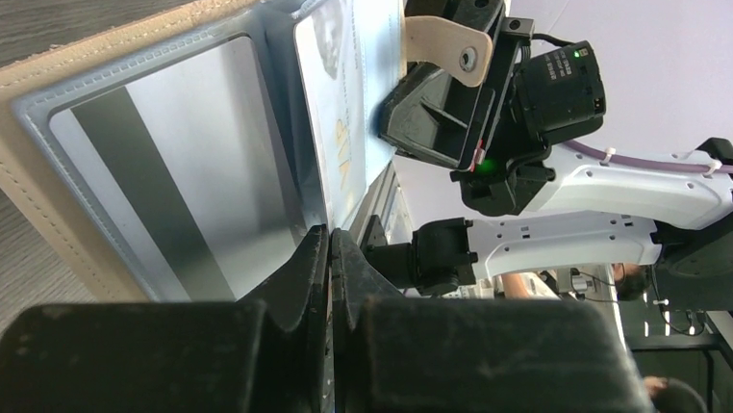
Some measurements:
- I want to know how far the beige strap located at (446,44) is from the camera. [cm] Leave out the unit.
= 17.5
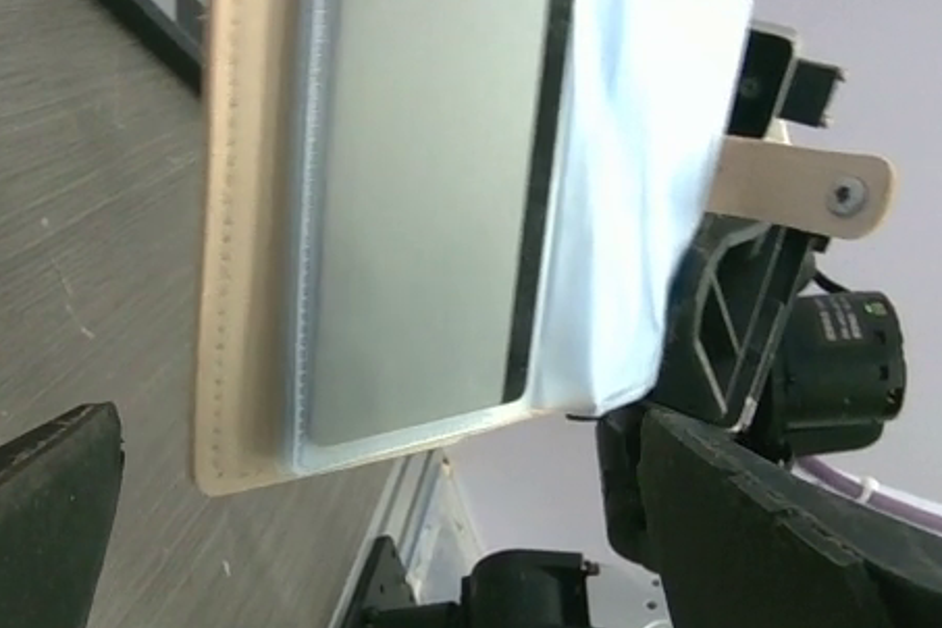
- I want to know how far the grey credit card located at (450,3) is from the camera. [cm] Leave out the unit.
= 14.0
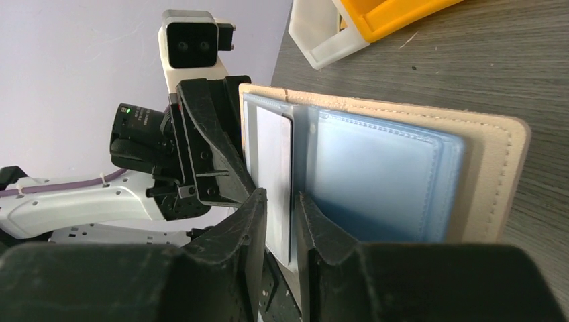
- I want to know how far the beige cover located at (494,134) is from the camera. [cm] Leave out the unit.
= 7.4
